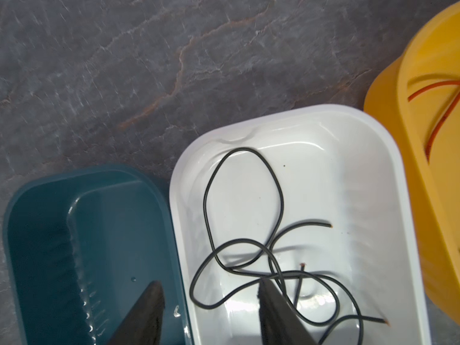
How far in front of the end effector tip, along its axis, is the teal tub located at (117, 219)?
133mm
left/right distance from the fingertips to the teal tub located at (117, 219)
102mm left
